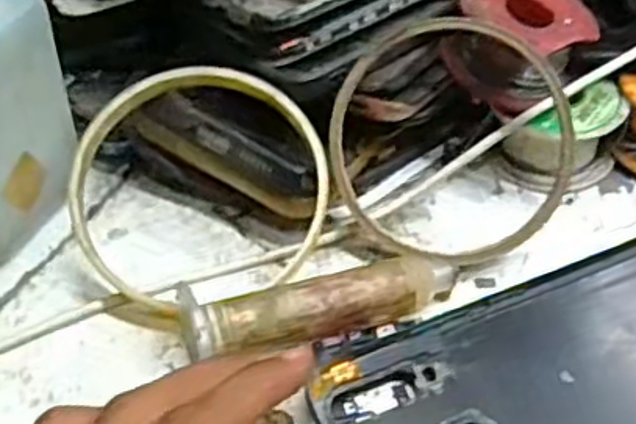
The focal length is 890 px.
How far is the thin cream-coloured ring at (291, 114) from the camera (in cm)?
29.4
